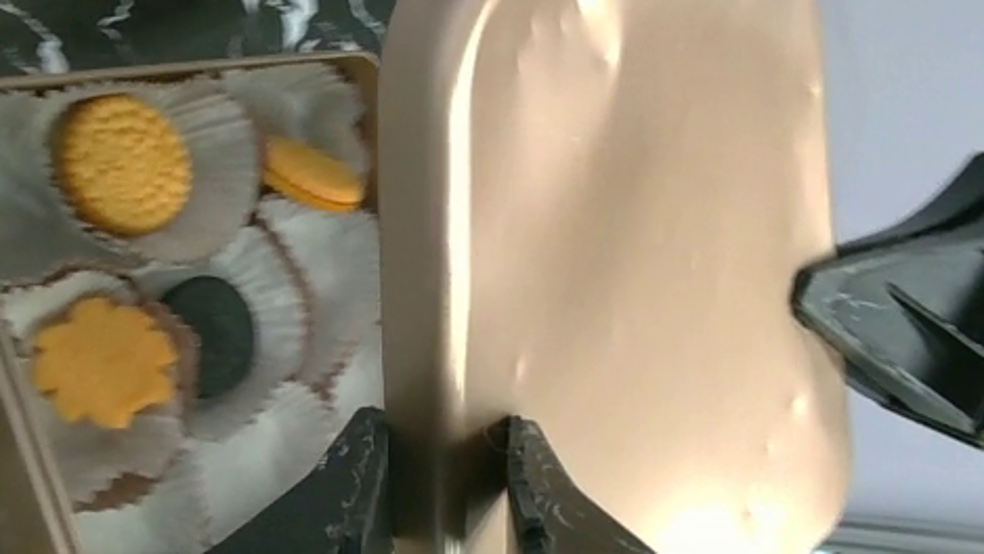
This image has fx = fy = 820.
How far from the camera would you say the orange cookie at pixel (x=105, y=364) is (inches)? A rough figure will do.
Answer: Approx. 11 inches
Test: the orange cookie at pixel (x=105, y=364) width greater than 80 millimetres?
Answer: Nope
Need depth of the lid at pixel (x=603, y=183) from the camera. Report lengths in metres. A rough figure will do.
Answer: Approx. 0.16 metres
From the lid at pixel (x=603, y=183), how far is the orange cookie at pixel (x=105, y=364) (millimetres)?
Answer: Approx. 186 millimetres
